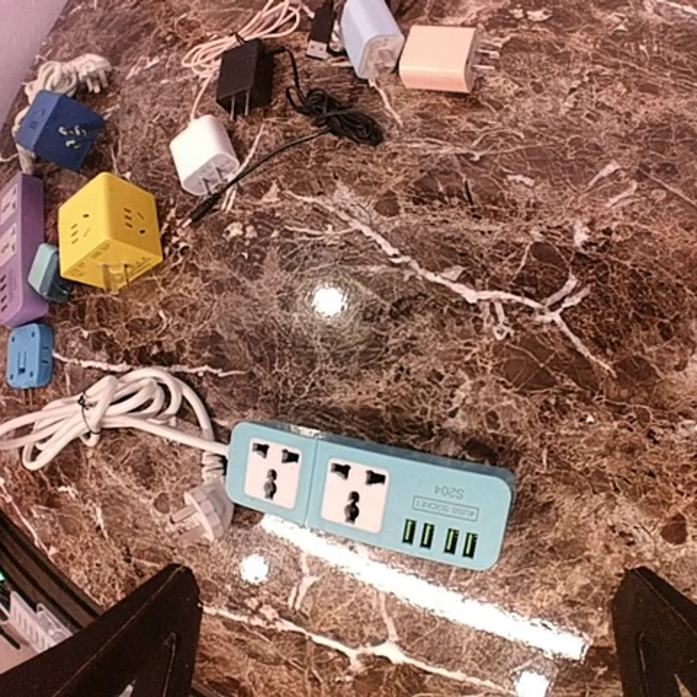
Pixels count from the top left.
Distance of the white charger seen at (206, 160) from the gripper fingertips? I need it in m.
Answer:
0.309 meters
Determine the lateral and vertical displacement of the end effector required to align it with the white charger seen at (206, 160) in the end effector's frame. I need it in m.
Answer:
left: 0.138 meters, then up: 0.073 meters
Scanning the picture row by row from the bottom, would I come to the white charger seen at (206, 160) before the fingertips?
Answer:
no
